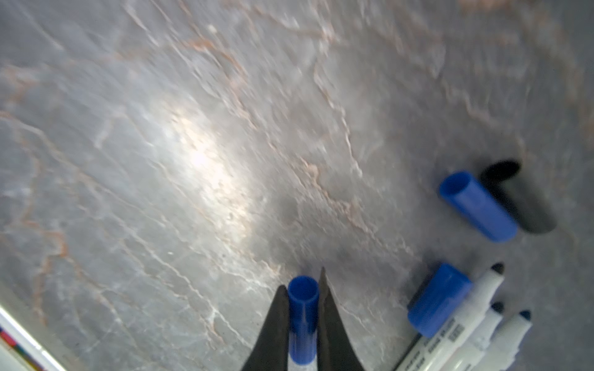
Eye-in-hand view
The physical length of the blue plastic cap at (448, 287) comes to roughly 34 mm.
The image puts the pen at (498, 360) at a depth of 108 mm.
